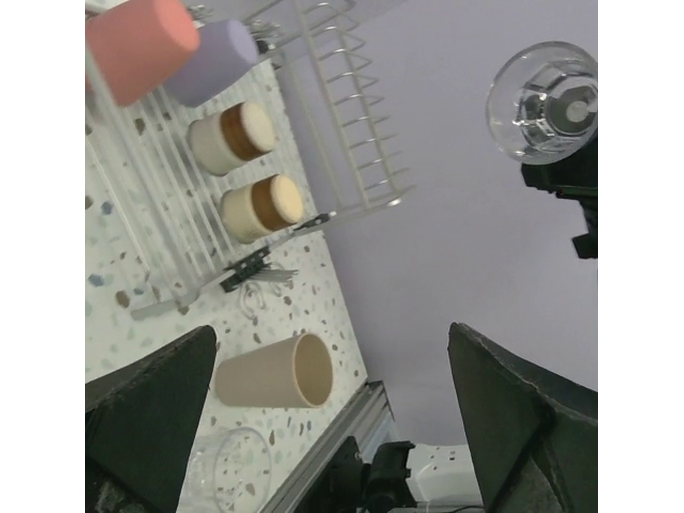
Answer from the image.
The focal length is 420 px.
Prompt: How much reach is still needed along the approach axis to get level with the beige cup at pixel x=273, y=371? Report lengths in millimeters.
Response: 138 mm.

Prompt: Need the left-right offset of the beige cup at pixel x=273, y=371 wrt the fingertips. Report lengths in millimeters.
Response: Left: 83 mm.

